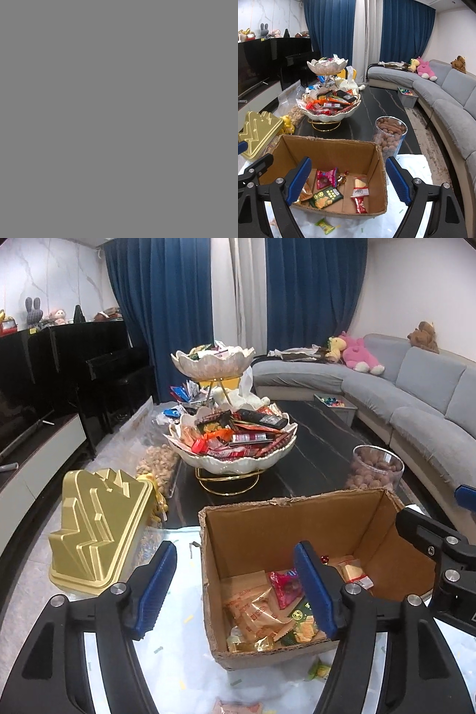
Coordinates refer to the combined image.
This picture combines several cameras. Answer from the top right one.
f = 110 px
Query: Taking the open cardboard box near (328, 152) as the reference, how far behind it is the two-tier shell-shaped snack stand near (328, 108) in depth? A rough figure will do.
Result: 18 centimetres
Query: Taking the spot at pixel (288, 176) as the reference, how far behind it is the spot at pixel (346, 146) in depth? A rough figure will do.
Result: 17 centimetres
Query: Taking the spot at pixel (288, 104) as the reference, how far behind it is the spot at pixel (282, 47) in depth? A rough figure will do.
Result: 82 centimetres
Query: Taking the gold mountain-shaped tin near (259, 133) as the reference, how far behind it is the spot at pixel (348, 97) in depth? A rough figure will do.
Result: 23 centimetres
Query: What's the distance to the spot at pixel (294, 59) from the camera position? A rough figure will do.
Result: 135 centimetres
Query: Let me check the distance from the open cardboard box near (328, 152) to the gold mountain-shaped tin near (259, 133). A rough figure will do.
Result: 24 centimetres
Query: Between the two-tier shell-shaped snack stand near (328, 108) and the spot at pixel (346, 146), how far is it? A rough figure will do.
Result: 23 centimetres
